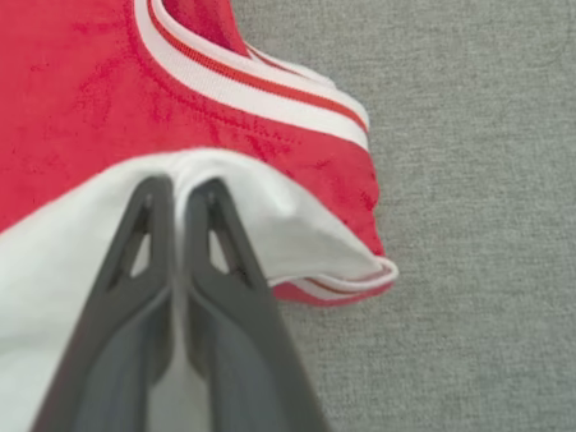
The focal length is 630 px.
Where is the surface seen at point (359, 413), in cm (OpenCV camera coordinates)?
(2.0, 5.8, 20.2)

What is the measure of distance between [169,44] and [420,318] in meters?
0.12

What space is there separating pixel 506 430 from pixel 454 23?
0.13 m

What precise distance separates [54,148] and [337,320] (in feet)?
0.35

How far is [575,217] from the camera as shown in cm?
22.0

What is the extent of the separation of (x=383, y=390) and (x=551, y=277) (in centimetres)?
6.2

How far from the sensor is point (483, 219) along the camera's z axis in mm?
217

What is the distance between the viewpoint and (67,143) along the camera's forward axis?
0.678ft

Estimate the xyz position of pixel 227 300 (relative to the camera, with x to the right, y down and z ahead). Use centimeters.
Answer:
(-0.7, 1.0, 7.8)

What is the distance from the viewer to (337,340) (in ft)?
0.67

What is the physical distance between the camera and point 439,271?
0.21 metres

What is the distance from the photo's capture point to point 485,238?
0.707ft

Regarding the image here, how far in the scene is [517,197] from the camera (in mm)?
220

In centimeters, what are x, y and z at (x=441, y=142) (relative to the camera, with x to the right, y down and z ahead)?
(4.9, -2.5, 22.1)

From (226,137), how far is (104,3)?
0.07 metres

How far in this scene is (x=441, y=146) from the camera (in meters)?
0.22

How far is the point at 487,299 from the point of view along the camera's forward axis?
0.21m

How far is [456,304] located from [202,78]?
10.5 cm
